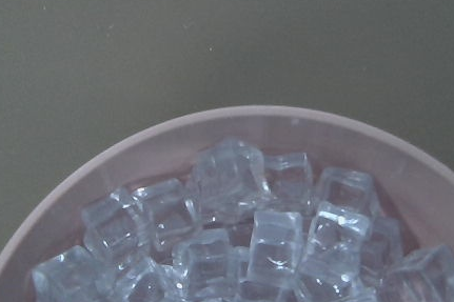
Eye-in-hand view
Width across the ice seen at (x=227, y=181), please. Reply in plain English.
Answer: I'd say 1.2 in.
